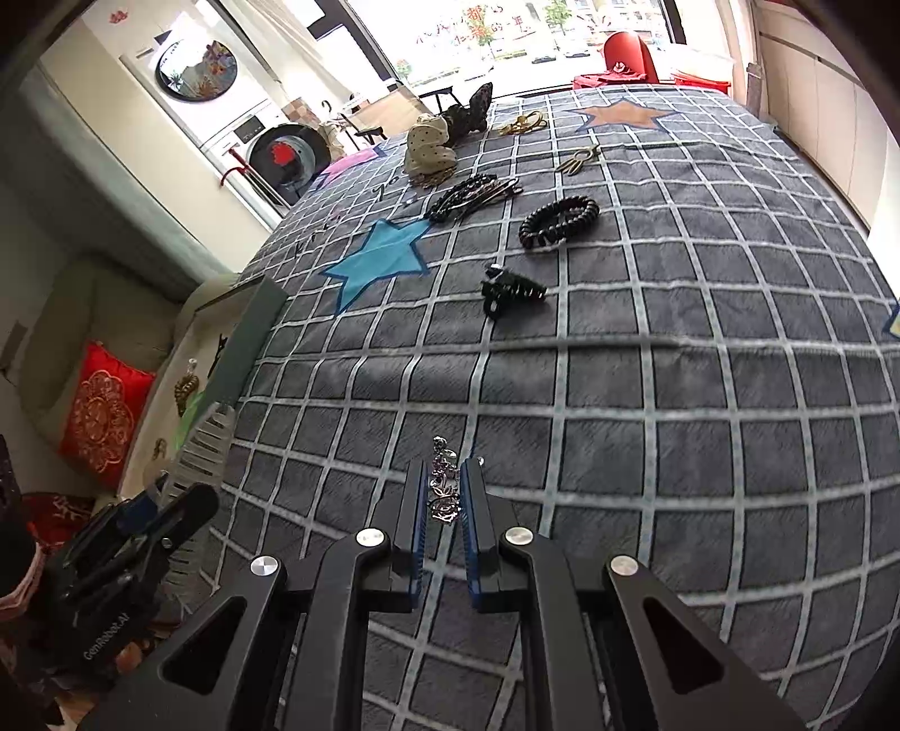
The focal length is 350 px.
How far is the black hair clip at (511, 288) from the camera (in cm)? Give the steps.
Real span ≈ 2.6 cm
Endpoints: (500, 314), (519, 274)
Span in the image = √((519 − 500)² + (314 − 274)²) = 44 px
Distance = focal length × real span ÷ span in the image = 350 × 2.6 ÷ 44 = 20.7 cm
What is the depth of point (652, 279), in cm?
16.3
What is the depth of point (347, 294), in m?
0.28
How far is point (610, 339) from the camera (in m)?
0.16
